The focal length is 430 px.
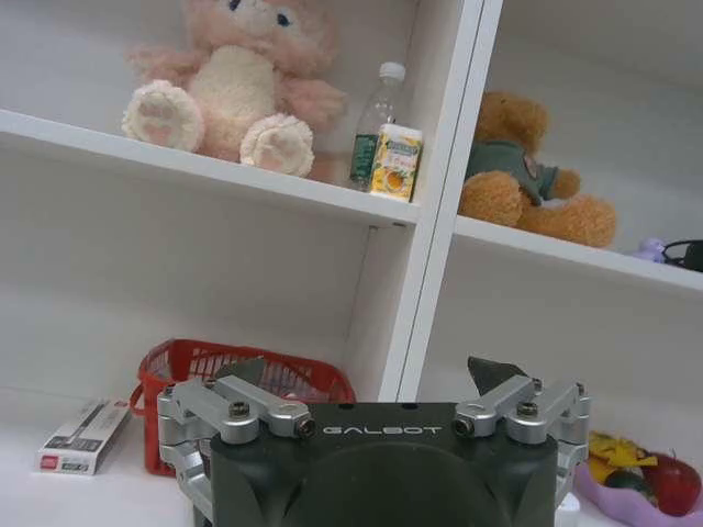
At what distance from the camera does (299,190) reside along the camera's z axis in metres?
0.402

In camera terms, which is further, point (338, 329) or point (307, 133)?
point (338, 329)

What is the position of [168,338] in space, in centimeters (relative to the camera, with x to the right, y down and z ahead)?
(-25.9, 10.6, 62.3)

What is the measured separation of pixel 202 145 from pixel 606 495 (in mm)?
688

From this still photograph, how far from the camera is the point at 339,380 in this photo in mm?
595

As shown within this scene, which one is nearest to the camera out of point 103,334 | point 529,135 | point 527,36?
point 529,135

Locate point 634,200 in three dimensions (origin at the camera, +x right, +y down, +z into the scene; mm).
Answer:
(493, -113, 727)

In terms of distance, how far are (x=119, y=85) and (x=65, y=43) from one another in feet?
0.277

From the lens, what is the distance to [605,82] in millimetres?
701

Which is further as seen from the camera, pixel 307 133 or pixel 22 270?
pixel 22 270

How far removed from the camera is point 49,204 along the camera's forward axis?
58.5 centimetres

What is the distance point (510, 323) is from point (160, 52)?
62.5 cm

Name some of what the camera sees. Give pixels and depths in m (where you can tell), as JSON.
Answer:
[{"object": "red basket", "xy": [159, 424]}, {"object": "pink plush toy", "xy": [233, 79], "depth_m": 0.483}]

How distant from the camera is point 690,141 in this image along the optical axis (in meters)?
0.732

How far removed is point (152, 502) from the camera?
0.427 metres

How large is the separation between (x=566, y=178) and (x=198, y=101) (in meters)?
0.491

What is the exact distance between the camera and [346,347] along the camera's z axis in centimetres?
64.3

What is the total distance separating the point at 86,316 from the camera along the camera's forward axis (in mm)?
604
